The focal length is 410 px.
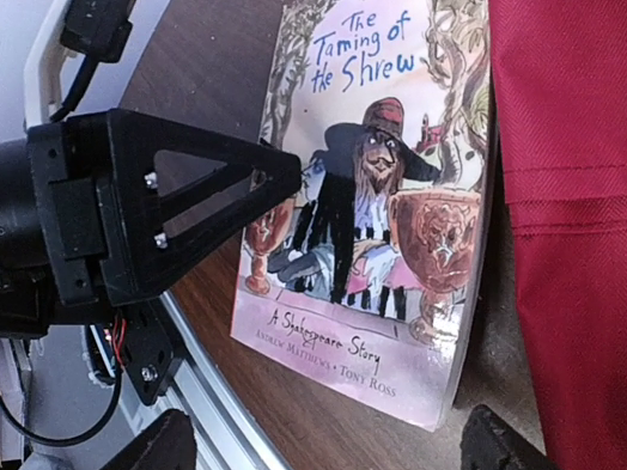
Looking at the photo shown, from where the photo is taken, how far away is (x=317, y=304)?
172 mm

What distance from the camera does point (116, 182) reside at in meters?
0.12

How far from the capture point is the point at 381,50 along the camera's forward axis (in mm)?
161

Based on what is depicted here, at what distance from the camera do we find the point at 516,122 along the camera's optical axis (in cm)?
11.7

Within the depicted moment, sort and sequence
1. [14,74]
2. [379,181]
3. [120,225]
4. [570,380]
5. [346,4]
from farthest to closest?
[14,74]
[346,4]
[379,181]
[120,225]
[570,380]

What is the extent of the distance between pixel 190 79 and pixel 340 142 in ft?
0.55

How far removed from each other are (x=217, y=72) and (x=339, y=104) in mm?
129

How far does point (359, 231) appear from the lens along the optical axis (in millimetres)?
161

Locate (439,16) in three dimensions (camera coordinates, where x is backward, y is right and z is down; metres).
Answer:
(-0.142, 0.051, -0.088)

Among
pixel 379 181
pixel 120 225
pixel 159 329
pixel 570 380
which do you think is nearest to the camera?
pixel 570 380

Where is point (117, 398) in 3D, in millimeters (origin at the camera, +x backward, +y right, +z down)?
(-268, -148, 126)

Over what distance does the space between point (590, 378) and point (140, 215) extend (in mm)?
150

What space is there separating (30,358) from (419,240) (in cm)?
62.3

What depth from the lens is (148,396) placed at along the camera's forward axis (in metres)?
0.26

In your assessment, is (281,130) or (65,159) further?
(281,130)

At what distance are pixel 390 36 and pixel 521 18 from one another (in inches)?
2.46

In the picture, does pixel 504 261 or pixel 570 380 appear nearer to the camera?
pixel 570 380

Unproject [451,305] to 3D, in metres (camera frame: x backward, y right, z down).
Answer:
(-0.129, 0.046, 0.024)

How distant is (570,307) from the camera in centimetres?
10.4

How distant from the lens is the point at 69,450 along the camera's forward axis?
386mm

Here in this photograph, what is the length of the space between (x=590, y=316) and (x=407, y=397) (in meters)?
0.07

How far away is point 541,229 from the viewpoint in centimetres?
11.3

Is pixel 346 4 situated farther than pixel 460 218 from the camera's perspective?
Yes
